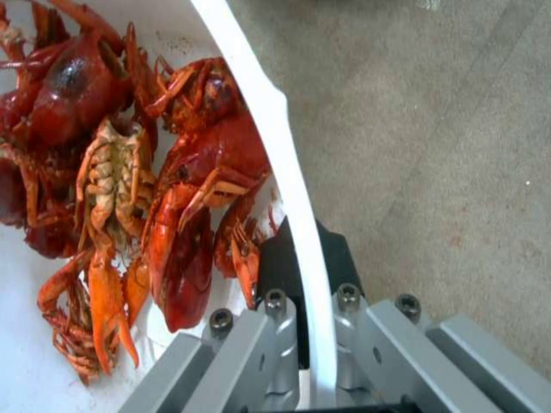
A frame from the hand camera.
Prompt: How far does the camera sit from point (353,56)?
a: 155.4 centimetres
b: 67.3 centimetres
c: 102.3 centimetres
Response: b

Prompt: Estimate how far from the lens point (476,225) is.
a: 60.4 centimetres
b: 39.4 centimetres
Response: a

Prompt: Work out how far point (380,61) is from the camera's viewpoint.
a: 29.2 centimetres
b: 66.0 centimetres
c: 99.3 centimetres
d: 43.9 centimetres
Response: b

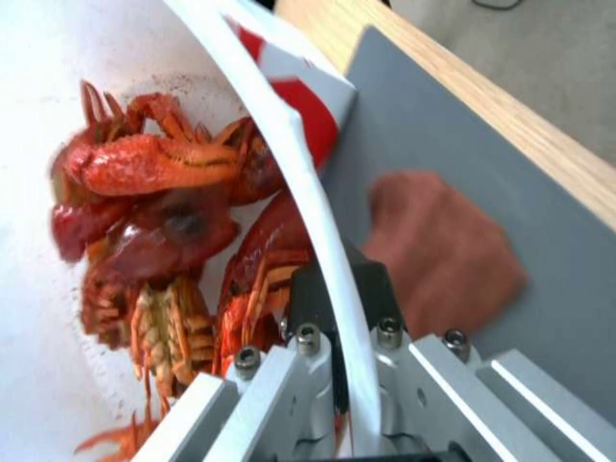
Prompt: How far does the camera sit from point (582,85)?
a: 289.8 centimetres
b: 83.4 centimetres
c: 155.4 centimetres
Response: b

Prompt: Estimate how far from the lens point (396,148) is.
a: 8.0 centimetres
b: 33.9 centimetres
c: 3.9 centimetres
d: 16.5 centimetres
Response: b

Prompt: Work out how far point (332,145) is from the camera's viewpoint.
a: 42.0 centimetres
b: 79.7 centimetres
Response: a

